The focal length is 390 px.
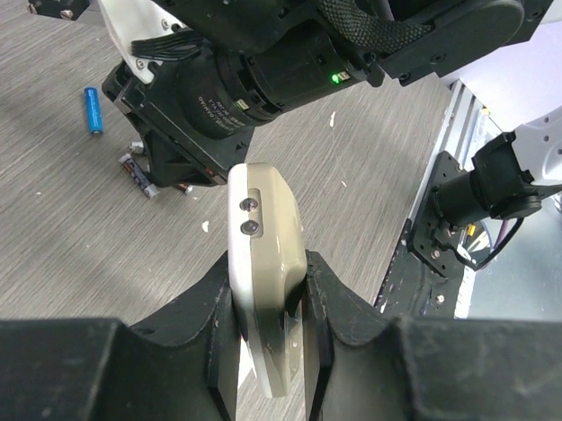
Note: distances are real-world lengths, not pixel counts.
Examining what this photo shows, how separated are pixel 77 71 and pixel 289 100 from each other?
0.761 feet

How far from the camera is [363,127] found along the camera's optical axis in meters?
0.518

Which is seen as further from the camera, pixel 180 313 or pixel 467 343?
pixel 180 313

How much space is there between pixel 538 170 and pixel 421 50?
0.997ft

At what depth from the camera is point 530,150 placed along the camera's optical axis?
0.394m

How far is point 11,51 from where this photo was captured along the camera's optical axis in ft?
1.026

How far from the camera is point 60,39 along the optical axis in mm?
339

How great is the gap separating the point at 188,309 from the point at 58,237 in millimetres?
242

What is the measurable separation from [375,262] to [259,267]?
359mm

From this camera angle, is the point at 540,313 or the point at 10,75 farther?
the point at 540,313

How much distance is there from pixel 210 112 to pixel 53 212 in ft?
0.503

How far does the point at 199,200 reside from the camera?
352mm

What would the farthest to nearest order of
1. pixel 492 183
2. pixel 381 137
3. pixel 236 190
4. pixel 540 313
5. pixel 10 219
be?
pixel 540 313 → pixel 381 137 → pixel 492 183 → pixel 10 219 → pixel 236 190

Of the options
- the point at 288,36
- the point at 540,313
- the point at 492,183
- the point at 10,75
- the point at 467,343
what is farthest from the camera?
the point at 540,313

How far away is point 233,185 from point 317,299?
0.141 feet

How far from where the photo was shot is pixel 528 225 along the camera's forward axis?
64.7 cm

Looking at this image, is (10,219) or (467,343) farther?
(10,219)

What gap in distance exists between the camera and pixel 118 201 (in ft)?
1.031

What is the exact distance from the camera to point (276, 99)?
20.8cm

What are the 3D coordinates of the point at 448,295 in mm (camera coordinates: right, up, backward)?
(205, -105, -477)

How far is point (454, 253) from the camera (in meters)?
0.504

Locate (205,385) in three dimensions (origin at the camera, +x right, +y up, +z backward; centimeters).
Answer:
(-1.4, -3.2, -7.1)

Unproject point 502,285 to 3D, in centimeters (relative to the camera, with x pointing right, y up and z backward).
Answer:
(31.1, -10.6, -54.6)
